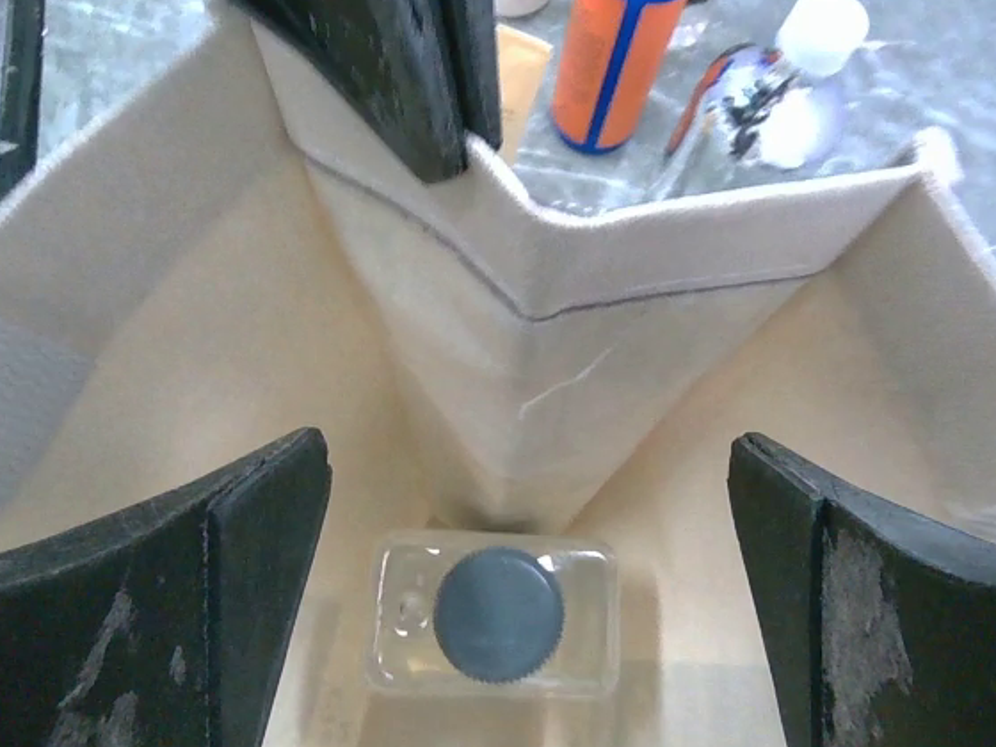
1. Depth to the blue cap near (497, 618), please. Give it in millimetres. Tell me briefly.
179 mm, roughly.
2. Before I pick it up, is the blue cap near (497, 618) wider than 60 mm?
No.
